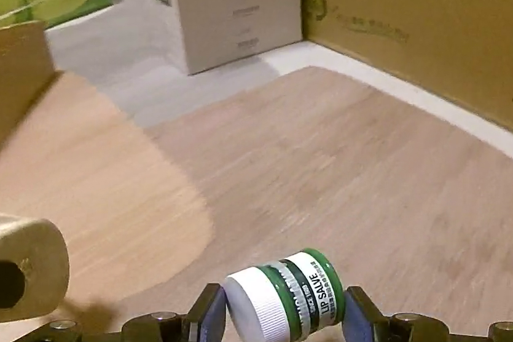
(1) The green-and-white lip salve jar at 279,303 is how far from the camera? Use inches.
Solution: ~5 inches
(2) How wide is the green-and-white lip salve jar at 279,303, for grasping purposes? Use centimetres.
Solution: ~3 centimetres
